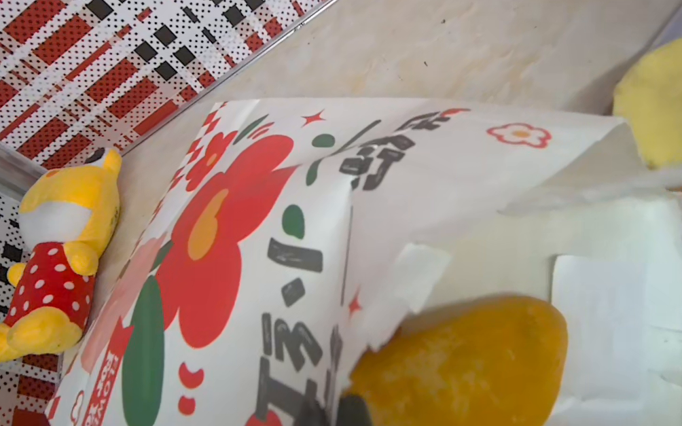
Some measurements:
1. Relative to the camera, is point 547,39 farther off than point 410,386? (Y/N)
Y
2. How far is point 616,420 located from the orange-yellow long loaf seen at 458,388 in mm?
86
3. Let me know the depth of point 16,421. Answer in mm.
461
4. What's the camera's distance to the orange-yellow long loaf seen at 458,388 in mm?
217
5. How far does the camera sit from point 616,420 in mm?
236
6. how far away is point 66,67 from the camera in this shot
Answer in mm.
516
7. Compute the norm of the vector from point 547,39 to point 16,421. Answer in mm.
585
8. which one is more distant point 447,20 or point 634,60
point 447,20
